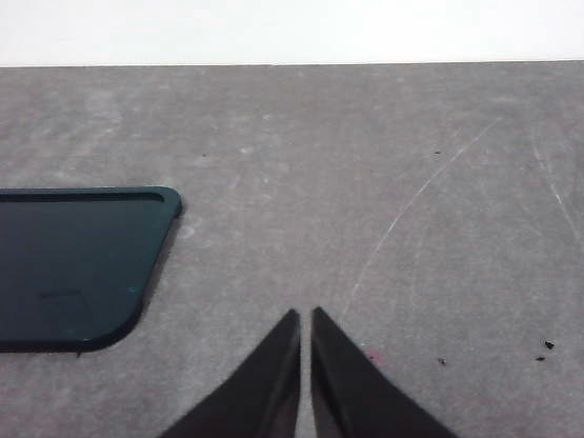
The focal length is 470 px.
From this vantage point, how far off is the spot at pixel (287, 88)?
About 59.5 centimetres
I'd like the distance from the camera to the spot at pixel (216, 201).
About 38.5 centimetres
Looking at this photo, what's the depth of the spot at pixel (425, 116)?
About 51.7 centimetres
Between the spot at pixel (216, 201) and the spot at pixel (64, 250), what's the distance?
About 11.4 centimetres
